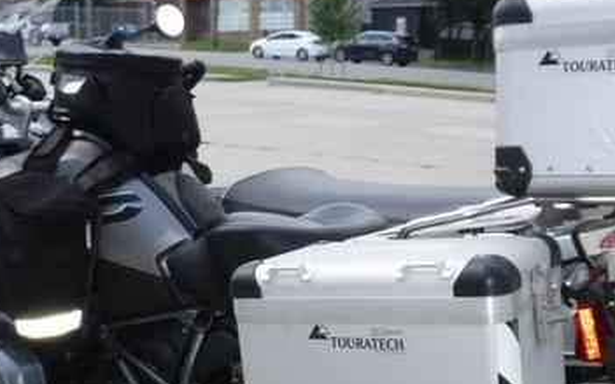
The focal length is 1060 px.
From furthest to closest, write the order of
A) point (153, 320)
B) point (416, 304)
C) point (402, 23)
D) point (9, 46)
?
point (402, 23) → point (9, 46) → point (153, 320) → point (416, 304)

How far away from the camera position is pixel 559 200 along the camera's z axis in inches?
103

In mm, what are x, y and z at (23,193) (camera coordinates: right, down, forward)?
(-821, 5, 3054)

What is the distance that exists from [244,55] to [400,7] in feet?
57.8

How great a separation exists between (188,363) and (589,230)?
1.19m

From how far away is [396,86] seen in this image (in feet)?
76.7

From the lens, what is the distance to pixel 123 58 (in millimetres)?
3216

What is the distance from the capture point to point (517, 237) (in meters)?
2.44

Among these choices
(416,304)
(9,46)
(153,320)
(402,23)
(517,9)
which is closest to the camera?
(416,304)

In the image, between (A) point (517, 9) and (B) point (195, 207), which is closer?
(A) point (517, 9)

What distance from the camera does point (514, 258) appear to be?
7.47 ft

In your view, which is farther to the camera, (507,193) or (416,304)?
(507,193)

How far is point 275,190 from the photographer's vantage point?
355 centimetres

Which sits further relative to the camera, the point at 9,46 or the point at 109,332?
the point at 9,46

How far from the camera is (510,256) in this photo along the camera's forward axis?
7.46 feet

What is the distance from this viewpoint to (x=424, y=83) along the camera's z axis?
88.1ft

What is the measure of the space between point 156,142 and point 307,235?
0.71 m

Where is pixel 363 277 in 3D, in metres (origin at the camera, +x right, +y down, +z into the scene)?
(0.12, 0.19, 2.31)

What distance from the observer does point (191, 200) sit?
10.7ft

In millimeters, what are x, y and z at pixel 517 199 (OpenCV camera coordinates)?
(548, 19, 2784)

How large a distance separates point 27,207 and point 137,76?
546 millimetres

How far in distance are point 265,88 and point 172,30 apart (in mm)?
19814

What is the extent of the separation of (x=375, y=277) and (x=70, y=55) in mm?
1441
